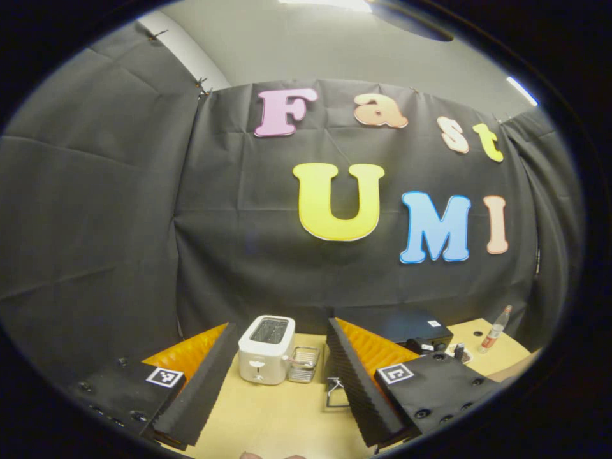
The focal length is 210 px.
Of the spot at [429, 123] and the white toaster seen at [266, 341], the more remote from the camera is the spot at [429, 123].
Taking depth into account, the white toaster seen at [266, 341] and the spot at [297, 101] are 1072 mm apart.
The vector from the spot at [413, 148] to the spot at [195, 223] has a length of 988 mm.
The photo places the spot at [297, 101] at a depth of 785 mm.
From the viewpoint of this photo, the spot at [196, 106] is 743 mm away.
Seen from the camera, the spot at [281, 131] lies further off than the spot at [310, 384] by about 368 mm.
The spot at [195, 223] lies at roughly 723 mm from the camera.
